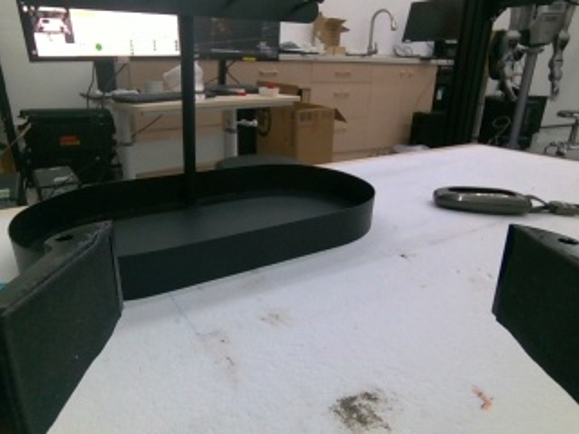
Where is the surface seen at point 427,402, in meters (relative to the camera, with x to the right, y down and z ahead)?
(0.060, 0.081, 0.174)

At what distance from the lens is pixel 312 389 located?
17.7 centimetres

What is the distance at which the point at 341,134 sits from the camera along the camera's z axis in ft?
9.430

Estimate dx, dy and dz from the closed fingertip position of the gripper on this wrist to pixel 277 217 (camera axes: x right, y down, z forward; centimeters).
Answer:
(-1.5, -0.7, 25.5)

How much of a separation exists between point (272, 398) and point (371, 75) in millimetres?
2928

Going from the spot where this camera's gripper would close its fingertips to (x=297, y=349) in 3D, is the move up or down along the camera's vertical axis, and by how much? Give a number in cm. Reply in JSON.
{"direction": "down", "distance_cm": 6.1}

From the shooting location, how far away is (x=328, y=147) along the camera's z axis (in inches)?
94.99

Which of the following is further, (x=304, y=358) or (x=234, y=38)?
(x=234, y=38)

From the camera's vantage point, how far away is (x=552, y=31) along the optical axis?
269.6 cm

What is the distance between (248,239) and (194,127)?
148mm

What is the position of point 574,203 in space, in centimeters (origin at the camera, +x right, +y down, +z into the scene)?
(31.2, -1.5, 44.5)

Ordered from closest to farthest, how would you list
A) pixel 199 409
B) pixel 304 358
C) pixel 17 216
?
1. pixel 199 409
2. pixel 304 358
3. pixel 17 216

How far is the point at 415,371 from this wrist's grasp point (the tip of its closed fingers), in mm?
117

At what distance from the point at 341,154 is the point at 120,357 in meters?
2.833

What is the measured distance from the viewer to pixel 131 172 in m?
1.776

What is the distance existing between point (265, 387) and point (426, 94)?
10.993ft

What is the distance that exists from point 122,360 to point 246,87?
1.847m

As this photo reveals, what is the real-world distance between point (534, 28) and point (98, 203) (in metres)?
3.203

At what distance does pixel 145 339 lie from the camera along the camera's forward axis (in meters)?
0.204

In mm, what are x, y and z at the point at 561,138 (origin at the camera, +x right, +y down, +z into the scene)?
(2281, -661, 3400)

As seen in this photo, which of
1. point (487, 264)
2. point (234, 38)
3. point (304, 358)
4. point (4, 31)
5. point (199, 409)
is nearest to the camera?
point (199, 409)

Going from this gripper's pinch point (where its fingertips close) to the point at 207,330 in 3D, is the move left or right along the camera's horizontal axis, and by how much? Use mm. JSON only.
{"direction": "left", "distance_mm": 48}

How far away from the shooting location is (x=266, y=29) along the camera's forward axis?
72.86 inches

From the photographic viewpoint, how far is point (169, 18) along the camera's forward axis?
1642 millimetres

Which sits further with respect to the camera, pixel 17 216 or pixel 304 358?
pixel 17 216

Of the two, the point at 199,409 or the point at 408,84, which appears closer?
the point at 199,409

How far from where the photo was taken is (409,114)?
3.150 metres
